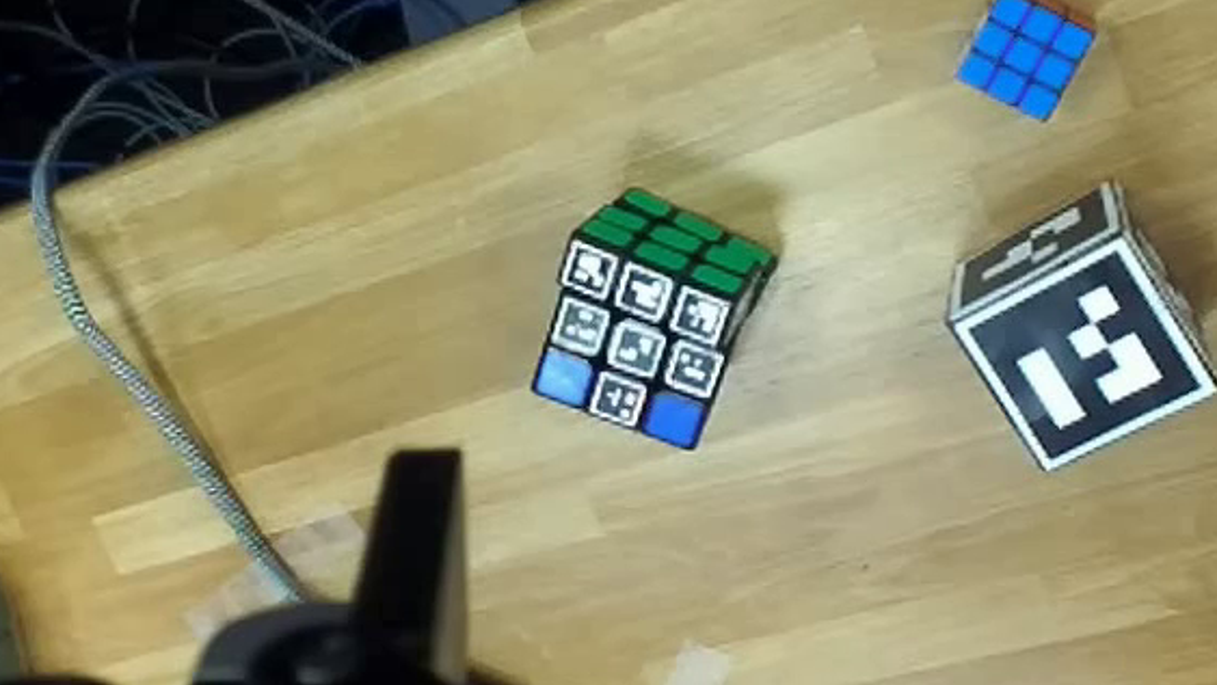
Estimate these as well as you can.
The estimated width of the patterned cube at 660,273 is 58 millimetres.
The distance from the patterned cube at 660,273 to the black-and-white tagged cube at 1073,323 is 121 millimetres.
